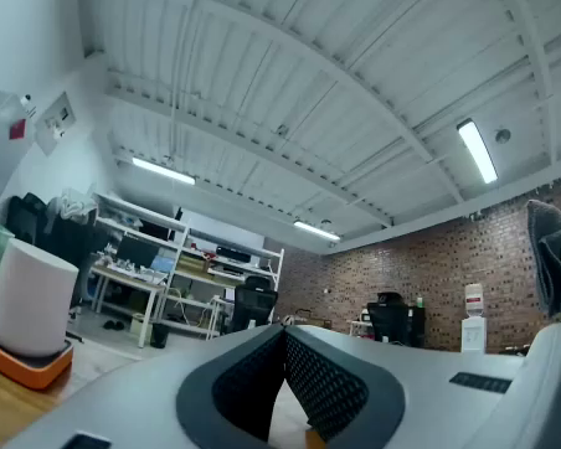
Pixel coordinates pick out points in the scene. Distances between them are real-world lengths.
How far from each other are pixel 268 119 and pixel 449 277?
140.26 inches

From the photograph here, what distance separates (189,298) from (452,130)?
4599 millimetres

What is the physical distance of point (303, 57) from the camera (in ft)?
4.64

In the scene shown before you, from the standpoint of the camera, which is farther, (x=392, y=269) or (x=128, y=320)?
(x=392, y=269)

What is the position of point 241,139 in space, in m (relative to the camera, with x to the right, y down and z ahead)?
(-0.581, -1.257, 2.623)

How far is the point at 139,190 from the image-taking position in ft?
11.85

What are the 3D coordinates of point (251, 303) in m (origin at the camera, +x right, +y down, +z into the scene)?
(-0.326, 0.867, 1.954)

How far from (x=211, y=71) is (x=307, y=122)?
1312 millimetres

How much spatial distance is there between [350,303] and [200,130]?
429.5cm

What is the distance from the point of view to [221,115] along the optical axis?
234.8 cm

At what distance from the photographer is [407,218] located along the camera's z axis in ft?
10.96

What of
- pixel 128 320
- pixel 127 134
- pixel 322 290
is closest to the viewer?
pixel 128 320

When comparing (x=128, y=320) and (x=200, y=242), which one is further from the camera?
(x=200, y=242)

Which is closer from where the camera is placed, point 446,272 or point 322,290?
point 446,272

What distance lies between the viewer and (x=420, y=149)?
1923 millimetres

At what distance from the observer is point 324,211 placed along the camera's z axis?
3.97 metres

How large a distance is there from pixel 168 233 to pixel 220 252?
4.281 ft

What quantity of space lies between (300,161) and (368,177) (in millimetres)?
1130

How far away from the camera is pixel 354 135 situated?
2.25 m

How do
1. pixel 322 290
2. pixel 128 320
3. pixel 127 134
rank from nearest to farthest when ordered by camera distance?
pixel 128 320 < pixel 127 134 < pixel 322 290

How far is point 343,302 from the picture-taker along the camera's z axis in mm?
3985

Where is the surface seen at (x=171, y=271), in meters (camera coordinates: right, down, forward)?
(-1.771, 0.745, 2.775)

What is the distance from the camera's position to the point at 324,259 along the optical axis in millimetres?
5098
